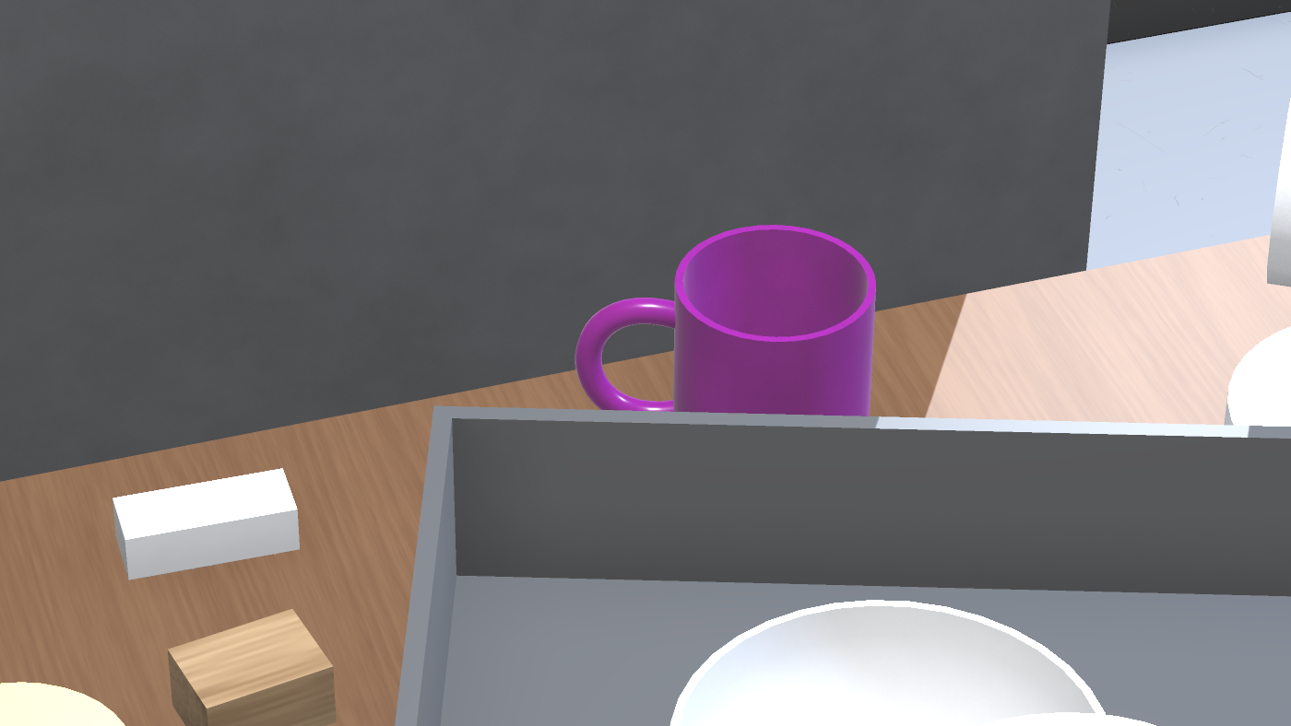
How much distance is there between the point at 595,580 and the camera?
142.7 centimetres

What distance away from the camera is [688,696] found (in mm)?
1299

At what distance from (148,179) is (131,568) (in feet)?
1.43

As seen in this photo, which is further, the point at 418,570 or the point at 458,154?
the point at 458,154

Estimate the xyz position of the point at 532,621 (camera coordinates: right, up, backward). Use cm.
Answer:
(-4.0, -9.2, -140.9)

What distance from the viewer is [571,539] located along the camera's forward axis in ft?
4.65

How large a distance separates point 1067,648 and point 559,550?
185 millimetres

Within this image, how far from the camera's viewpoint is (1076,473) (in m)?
1.39

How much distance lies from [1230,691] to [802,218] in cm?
63.1

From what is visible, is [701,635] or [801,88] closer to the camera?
[701,635]

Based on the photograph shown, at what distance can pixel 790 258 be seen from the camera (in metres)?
1.48

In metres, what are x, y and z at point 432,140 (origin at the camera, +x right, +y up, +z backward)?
(-0.101, 0.106, -1.870)

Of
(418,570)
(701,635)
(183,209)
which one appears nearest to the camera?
(418,570)

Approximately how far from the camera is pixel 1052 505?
4.596 ft

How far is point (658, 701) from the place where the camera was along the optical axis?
1375 millimetres

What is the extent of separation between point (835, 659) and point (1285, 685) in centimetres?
16.6

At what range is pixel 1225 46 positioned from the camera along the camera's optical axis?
320.0 cm
